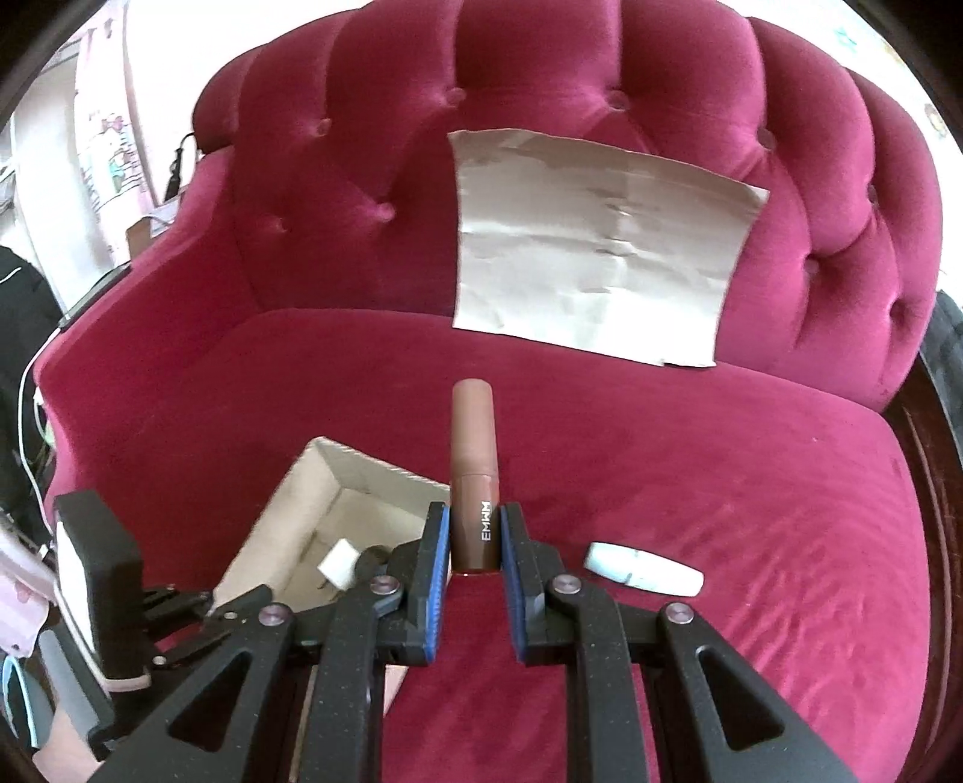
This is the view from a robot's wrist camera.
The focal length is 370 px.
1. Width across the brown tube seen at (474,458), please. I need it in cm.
1.7
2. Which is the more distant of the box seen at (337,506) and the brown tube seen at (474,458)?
box
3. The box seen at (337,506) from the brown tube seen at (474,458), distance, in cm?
20.5
